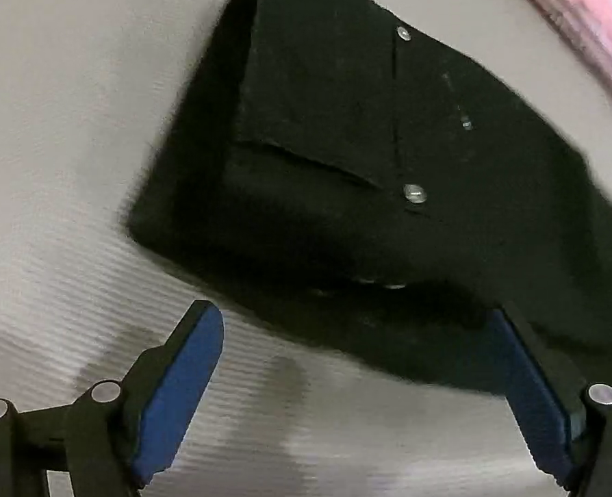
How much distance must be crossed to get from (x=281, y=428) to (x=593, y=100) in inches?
23.03

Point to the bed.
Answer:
(9, 73)

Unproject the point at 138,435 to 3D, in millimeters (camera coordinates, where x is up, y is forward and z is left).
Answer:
(-37, 73, 33)

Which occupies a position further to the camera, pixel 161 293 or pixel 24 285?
pixel 161 293

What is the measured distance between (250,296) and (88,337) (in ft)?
0.267

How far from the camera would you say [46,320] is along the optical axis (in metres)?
0.165

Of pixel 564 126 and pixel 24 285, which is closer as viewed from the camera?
pixel 24 285

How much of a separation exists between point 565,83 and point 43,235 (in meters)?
0.573

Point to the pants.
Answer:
[385,155]

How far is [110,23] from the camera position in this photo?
21.9cm

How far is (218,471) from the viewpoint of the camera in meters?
0.179

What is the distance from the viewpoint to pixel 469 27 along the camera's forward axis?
37.1cm

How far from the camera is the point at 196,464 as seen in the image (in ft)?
0.576

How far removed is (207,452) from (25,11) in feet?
0.885

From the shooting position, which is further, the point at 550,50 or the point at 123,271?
the point at 550,50

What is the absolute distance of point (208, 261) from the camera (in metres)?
0.196

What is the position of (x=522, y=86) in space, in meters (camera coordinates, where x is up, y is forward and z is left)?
(0.174, 0.393, -0.236)

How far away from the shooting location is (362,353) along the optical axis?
21.8cm

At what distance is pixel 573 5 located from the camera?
394 millimetres
